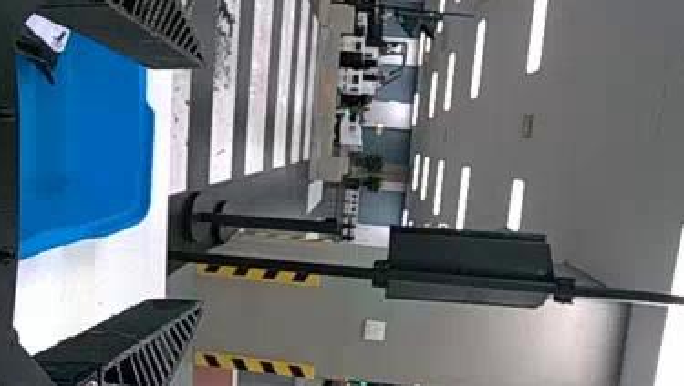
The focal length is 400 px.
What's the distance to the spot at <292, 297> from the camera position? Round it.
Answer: around 250 cm
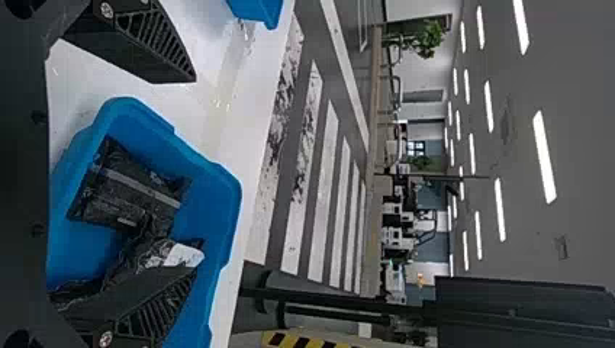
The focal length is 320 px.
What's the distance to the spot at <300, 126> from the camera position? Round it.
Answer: around 309 cm
